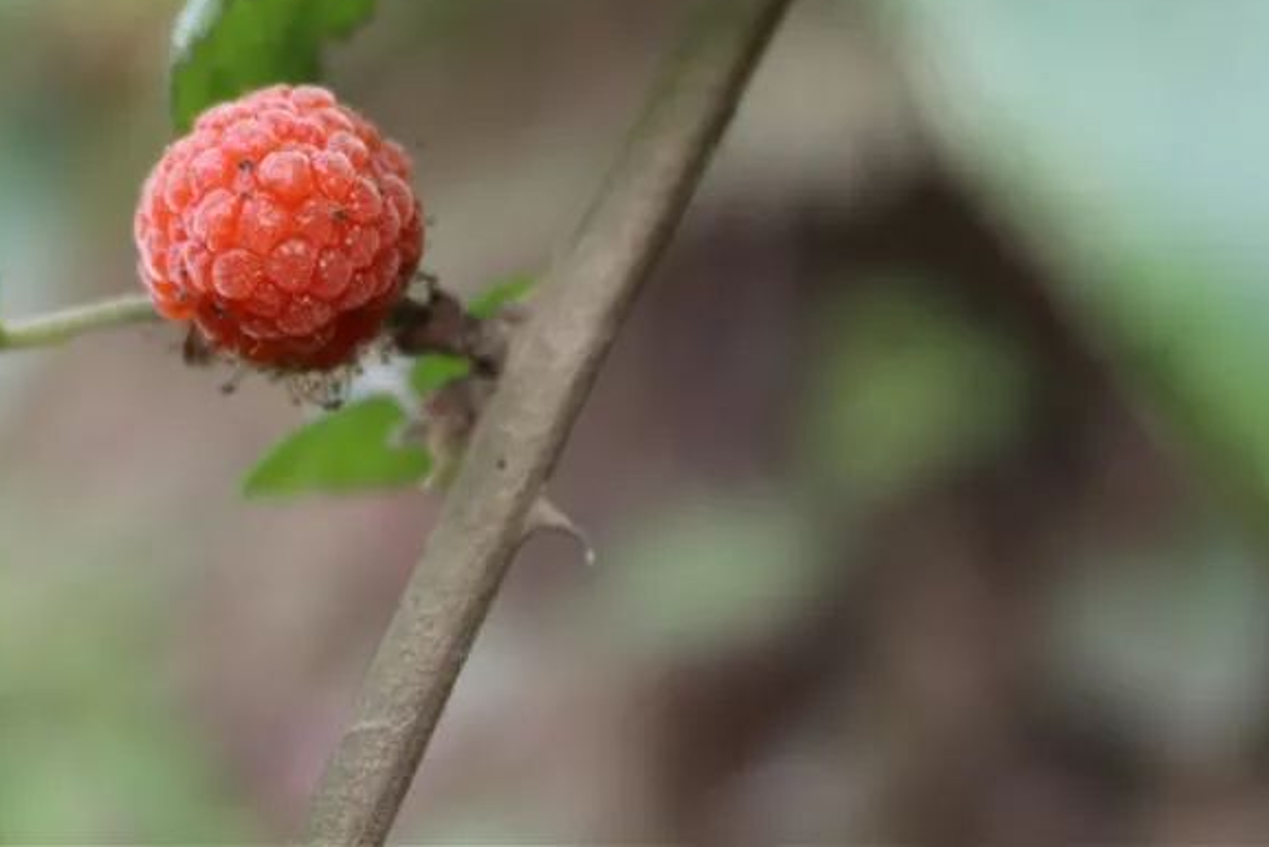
> Looking at this photo, what's the depth of the red raspberry located at (280, 227)? Tell me briefly.
I'd estimate 15.9 cm.
> how far is it the spot at pixel (190, 287) to the red raspberry located at (280, 227)
Tell me briefly.
Somewhere around 0.8 cm.
> Estimate how far from the lens the spot at pixel (949, 47) is. Tell me briefly.
About 11.2 cm.
